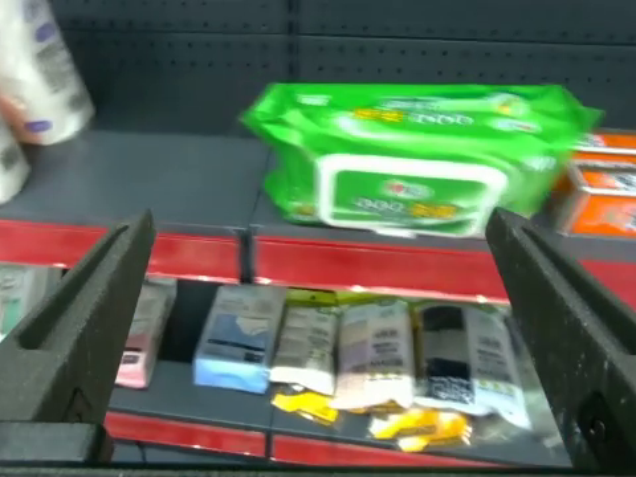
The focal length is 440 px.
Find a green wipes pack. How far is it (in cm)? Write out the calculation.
Location: (406, 157)
Edge pixels: (279, 159), (567, 161)
Apparent size = √((567 − 279)² + (161 − 159)²) = 288 px
Physical size ≈ 17.5 cm
Depth = focal length × physical size ÷ apparent size = 440 × 17.5 ÷ 288 = 26.7 cm
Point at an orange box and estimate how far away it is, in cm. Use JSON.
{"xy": [632, 196], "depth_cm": 30.2}
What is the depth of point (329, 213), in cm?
31.6
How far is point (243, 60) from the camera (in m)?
0.54
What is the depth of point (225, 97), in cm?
51.5
